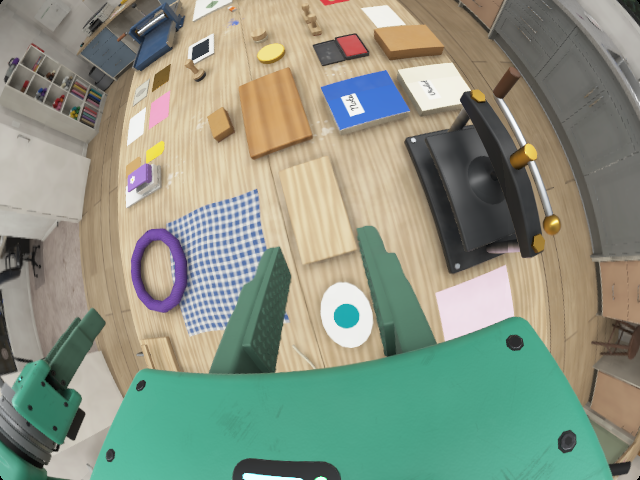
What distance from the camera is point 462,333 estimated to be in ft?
1.484

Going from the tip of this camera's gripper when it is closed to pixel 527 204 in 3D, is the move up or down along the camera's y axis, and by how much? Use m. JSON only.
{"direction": "up", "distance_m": 0.059}

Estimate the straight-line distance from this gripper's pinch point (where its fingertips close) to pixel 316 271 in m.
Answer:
0.374

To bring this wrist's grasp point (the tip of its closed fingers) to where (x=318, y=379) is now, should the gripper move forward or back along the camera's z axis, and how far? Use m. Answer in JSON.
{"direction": "back", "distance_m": 0.103}

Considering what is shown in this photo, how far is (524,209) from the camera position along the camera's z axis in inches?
10.91

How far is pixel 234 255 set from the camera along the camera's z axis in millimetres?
545

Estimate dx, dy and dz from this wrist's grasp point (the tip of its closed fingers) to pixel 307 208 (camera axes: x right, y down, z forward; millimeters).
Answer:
(-28, -70, 362)

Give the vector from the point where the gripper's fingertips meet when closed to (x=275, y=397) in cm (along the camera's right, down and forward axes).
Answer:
(-1.0, 2.9, -10.5)

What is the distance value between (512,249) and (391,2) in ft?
3.069

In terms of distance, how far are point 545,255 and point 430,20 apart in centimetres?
225.7

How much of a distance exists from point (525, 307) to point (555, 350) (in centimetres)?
158.7

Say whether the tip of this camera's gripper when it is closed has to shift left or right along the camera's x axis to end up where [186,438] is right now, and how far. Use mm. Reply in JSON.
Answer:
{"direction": "left", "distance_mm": 30}

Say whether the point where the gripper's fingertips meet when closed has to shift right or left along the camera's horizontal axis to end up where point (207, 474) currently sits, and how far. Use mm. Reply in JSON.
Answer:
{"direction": "left", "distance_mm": 22}

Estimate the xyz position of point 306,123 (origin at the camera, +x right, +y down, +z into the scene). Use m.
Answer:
(-0.032, -0.277, 0.524)

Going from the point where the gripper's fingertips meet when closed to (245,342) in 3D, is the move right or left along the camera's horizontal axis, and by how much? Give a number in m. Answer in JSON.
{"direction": "left", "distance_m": 0.027}

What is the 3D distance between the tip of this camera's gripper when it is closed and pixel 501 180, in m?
0.360

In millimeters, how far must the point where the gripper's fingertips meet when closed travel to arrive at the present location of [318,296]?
382

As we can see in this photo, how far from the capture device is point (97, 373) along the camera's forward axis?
4.698 feet

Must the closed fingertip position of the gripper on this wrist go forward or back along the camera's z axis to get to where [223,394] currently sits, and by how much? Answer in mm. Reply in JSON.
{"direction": "back", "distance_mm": 103}

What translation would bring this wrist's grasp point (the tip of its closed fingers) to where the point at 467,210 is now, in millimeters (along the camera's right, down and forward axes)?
(267, -56, 231)
